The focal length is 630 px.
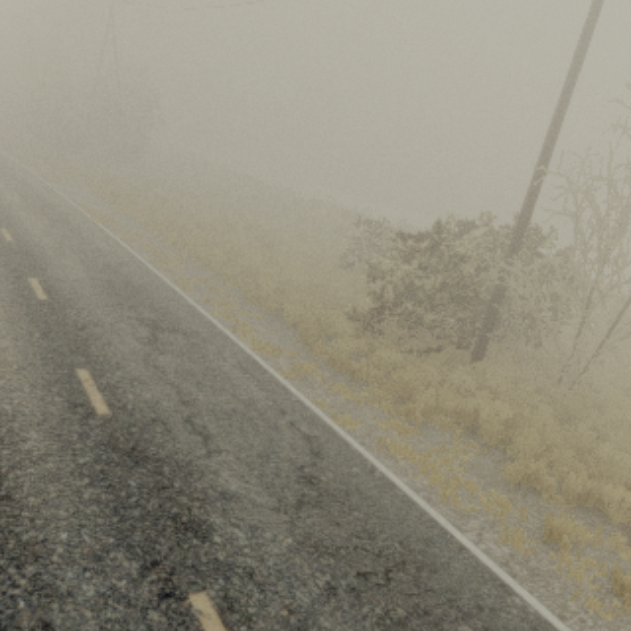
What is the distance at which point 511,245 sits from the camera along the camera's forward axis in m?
15.1

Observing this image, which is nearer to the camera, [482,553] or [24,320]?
[482,553]

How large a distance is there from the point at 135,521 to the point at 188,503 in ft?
2.29

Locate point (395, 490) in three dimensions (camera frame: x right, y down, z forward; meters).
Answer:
(1.03, 2.32, 8.74)

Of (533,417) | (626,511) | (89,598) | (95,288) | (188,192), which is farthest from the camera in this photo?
(188,192)

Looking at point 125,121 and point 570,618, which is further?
point 125,121

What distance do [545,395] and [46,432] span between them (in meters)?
10.7

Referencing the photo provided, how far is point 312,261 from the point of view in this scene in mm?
22680

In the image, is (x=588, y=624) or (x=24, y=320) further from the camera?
(x=24, y=320)

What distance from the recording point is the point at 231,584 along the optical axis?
6013 millimetres

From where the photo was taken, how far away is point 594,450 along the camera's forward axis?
1229cm

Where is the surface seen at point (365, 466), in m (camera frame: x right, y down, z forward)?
(0.67, 2.12, 9.17)

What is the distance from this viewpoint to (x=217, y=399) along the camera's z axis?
9.94m

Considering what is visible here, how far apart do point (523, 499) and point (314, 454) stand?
3258 mm

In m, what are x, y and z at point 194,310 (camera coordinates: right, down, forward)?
(-2.86, -0.14, 14.46)

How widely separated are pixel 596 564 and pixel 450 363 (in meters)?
7.25

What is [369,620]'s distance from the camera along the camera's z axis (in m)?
6.08

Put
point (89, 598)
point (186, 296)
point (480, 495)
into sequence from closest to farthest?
point (89, 598) < point (480, 495) < point (186, 296)

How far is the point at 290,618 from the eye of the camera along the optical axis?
19.1ft

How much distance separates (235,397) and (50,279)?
249 inches

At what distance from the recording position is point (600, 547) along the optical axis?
355 inches

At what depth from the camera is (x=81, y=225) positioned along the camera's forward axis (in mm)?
20659
